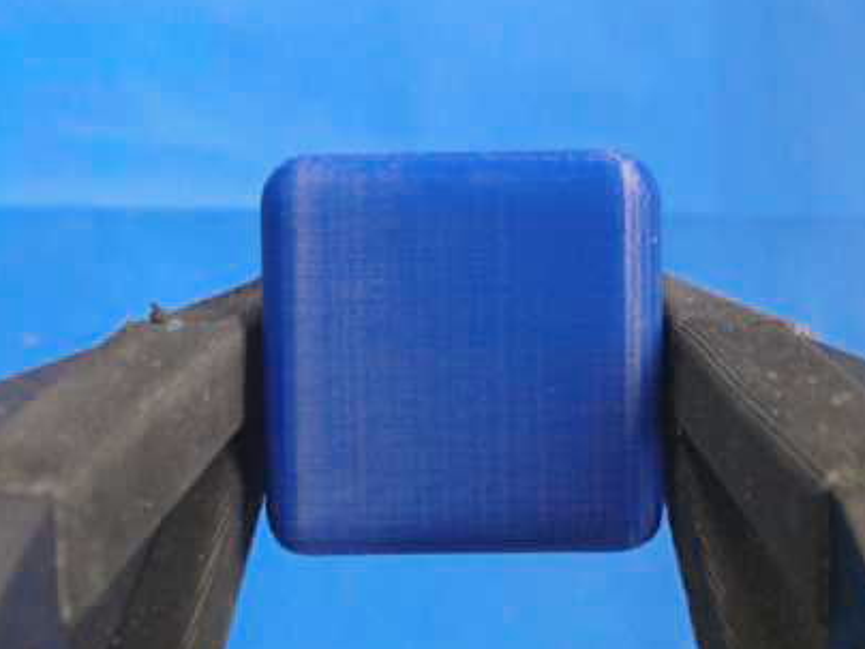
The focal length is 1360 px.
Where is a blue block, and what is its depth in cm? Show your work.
Pixel: (465, 315)
Edges: (460, 154), (466, 548)
Apparent size = √((466 - 460)² + (548 - 154)²) = 394 px
Real size ≈ 4.0 cm
Depth = focal length · real size / apparent size = 1360 · 4.0 / 394 = 13.8 cm
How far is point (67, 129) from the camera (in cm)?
40.6
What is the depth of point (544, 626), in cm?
38.8
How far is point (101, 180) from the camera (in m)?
0.405
